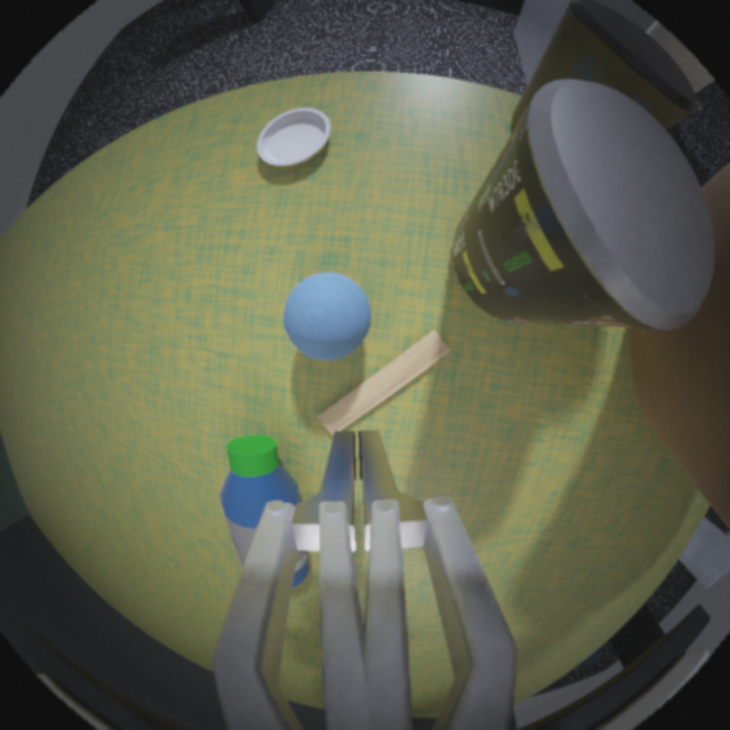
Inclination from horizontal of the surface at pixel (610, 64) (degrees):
90°
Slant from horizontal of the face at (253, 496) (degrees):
37°
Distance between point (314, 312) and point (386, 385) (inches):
2.4 in
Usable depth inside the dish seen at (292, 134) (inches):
0.2 in
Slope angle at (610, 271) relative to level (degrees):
45°
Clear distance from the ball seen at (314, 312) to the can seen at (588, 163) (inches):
1.9 in
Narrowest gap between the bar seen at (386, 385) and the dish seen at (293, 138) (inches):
5.1 in
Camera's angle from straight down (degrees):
11°
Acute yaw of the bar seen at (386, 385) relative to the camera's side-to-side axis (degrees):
38°
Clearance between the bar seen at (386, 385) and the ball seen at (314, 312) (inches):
0.8 in
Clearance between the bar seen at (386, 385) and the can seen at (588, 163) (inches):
1.0 in
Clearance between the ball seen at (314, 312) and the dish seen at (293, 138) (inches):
3.2 in
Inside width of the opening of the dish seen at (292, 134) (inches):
1.8 in
